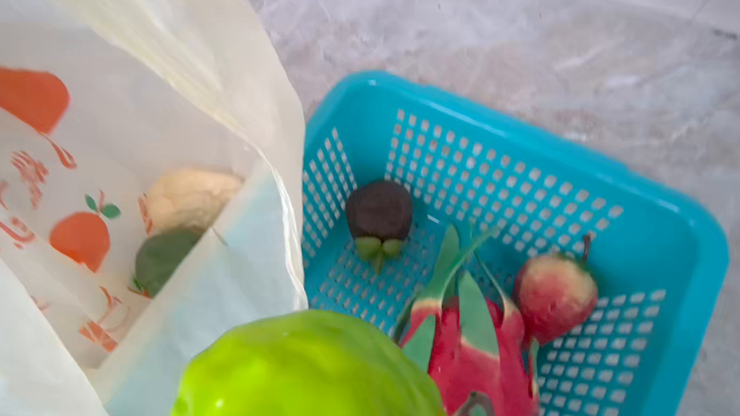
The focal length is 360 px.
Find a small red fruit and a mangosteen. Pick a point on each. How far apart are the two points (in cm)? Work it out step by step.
Small red fruit: pixel (555, 296), depth ≈ 25.0 cm
Mangosteen: pixel (377, 213), depth ≈ 29.9 cm
Gap across the image ≈ 13.0 cm
Depth gap = 29.9 − 25.0 = 4.9 cm
Straight-line distance = √(gap across the image² + depth gap²) = √(13.0² + 4.9²) = 13.9 cm
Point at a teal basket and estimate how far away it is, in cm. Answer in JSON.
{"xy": [485, 163], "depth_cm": 26.5}
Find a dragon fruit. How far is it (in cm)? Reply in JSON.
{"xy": [469, 346], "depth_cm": 21.2}
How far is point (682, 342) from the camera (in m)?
0.18
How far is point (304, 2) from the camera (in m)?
0.48
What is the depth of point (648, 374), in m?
0.19
